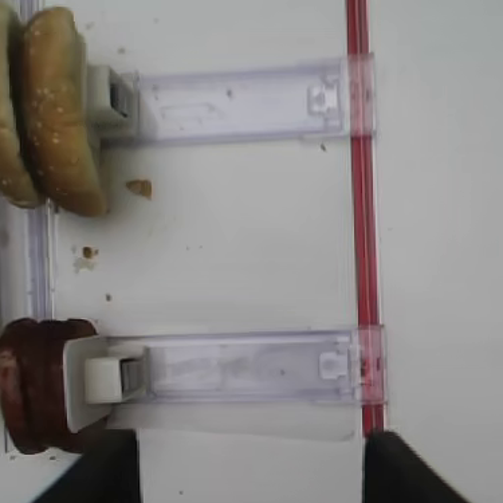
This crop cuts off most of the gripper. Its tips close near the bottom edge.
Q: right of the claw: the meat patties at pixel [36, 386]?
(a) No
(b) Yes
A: (a)
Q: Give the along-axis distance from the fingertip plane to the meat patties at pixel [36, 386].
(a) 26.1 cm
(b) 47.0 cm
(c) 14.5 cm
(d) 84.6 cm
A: (c)
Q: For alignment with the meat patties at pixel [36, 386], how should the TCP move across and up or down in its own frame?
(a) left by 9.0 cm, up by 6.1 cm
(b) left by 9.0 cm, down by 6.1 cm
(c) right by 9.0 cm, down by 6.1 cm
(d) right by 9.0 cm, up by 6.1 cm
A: (b)
